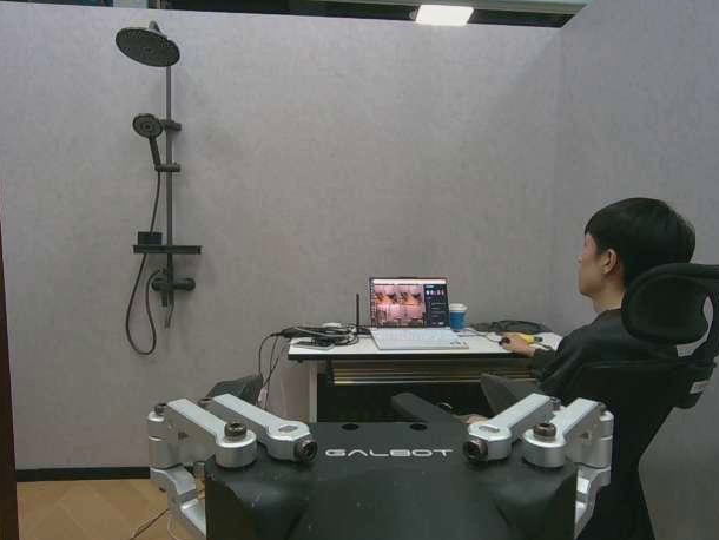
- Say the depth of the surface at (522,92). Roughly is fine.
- Roughly 2.2m
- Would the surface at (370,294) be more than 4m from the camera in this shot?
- No
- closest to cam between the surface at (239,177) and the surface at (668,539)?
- The surface at (668,539)
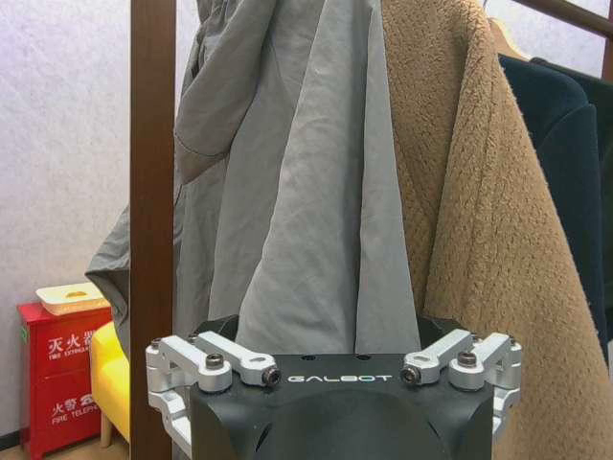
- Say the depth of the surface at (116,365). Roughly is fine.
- Roughly 1.5m
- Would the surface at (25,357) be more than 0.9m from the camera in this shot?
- Yes
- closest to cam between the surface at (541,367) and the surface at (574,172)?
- The surface at (541,367)
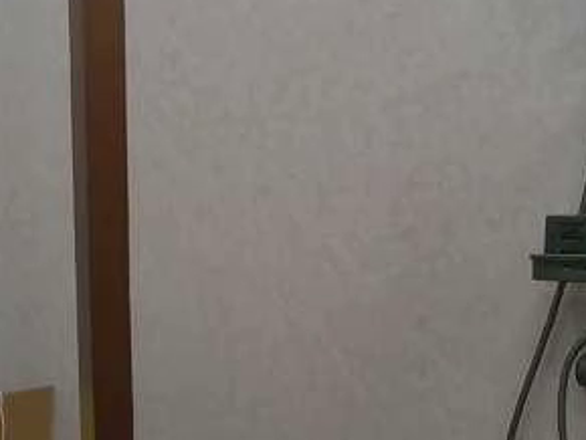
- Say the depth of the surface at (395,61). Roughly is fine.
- Roughly 1.5m
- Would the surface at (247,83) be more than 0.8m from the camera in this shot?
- Yes
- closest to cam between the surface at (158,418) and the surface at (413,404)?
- The surface at (413,404)
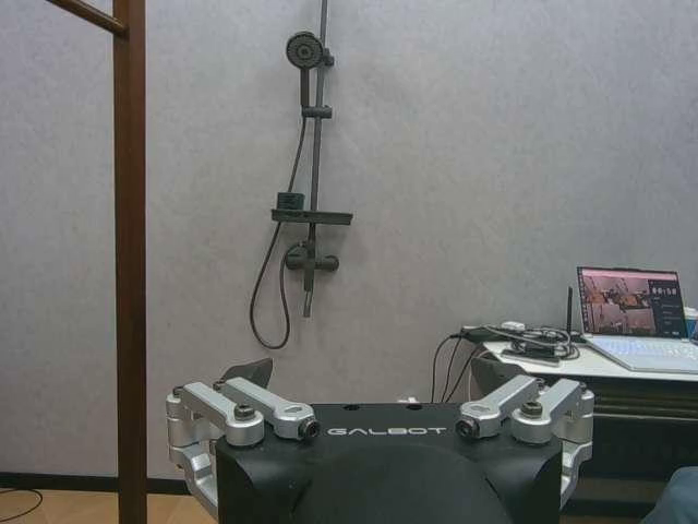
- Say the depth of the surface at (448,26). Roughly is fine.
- Roughly 1.5m
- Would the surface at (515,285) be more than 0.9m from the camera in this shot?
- Yes
